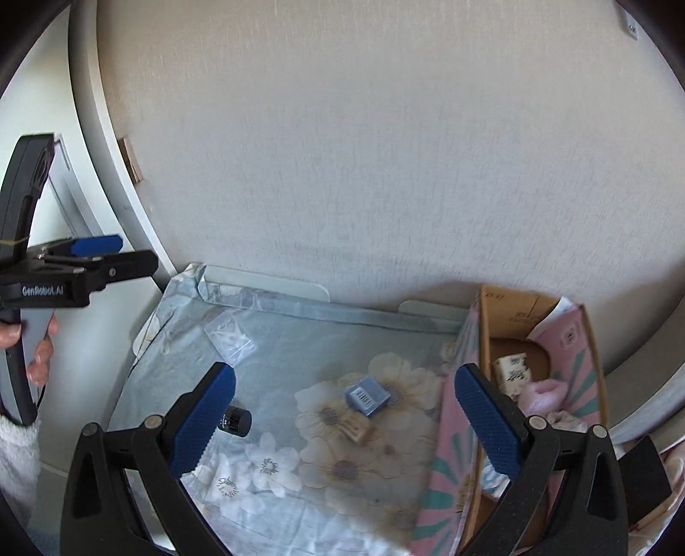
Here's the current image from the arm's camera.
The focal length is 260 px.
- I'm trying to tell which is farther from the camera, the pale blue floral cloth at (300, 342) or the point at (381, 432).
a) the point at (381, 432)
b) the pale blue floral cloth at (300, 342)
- b)
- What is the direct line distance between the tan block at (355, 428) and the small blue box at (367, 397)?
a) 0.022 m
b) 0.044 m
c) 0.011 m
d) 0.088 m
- b)
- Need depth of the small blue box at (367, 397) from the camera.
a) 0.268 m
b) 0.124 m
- a)
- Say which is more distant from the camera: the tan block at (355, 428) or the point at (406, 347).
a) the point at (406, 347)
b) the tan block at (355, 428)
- a)
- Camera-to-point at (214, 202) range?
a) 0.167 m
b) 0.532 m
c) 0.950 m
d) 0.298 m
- d)
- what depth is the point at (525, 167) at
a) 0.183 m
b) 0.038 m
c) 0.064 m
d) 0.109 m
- a)
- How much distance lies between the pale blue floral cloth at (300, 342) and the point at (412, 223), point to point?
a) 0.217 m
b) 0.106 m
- a)
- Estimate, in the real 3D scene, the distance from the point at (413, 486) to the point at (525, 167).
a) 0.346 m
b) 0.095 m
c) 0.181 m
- a)
